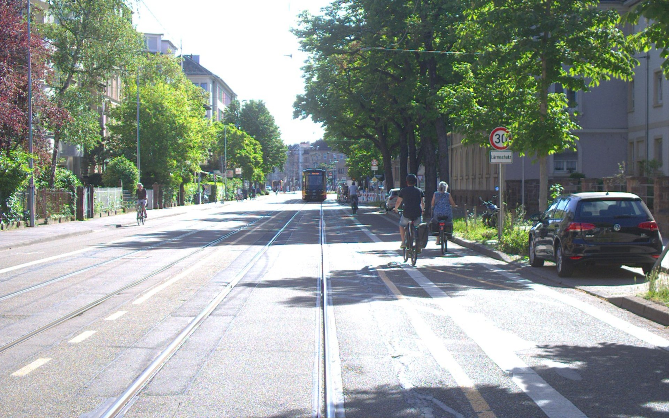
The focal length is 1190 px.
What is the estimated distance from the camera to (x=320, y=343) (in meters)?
11.2

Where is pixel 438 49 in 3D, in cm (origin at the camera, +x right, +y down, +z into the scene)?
(419, -611, 4725)

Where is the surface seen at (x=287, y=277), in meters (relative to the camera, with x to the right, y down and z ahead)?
(-0.72, 1.17, 19.34)

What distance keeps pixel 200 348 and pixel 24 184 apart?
32.8 meters

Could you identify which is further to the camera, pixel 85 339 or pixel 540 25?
pixel 540 25

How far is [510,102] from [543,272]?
12.3 meters

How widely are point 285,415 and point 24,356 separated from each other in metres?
3.51

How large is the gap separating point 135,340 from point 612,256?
10.9 meters

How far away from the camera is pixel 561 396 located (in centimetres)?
845

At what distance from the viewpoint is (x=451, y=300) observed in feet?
50.4

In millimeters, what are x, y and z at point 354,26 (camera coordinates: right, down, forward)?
(953, -7465, 50381)

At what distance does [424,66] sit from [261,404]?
4514cm

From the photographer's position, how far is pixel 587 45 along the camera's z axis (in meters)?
26.7

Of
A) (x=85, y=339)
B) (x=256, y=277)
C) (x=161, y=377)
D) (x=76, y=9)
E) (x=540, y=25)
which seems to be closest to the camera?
(x=161, y=377)

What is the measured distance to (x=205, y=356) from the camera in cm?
1052

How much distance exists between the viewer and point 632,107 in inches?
2293

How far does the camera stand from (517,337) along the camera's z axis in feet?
39.0

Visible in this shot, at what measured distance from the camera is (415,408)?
8031mm

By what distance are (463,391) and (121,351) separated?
11.5 ft

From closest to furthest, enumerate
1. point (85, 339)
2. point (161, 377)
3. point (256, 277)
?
point (161, 377), point (85, 339), point (256, 277)

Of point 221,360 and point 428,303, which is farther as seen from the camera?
point 428,303

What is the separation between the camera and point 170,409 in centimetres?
794

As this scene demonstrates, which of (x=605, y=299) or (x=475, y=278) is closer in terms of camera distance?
(x=605, y=299)
